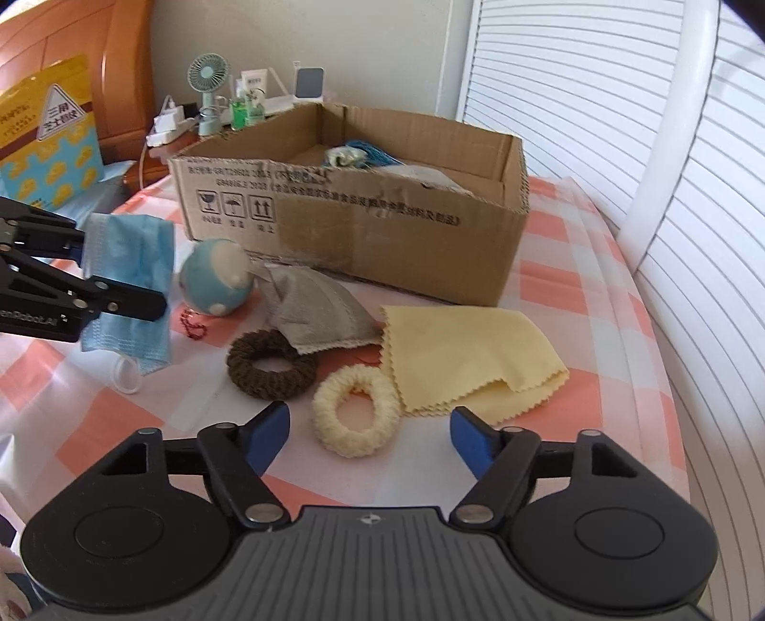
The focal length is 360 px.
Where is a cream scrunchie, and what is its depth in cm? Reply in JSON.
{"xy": [349, 443], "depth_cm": 15.1}
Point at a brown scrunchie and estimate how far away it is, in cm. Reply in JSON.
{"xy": [253, 346], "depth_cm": 18.2}
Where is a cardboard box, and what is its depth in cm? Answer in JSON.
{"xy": [256, 186], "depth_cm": 21.1}
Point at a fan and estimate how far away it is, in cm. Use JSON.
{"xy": [208, 72], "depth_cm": 61.1}
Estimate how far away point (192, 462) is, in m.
0.082
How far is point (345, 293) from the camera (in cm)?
20.4
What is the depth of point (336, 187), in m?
0.196
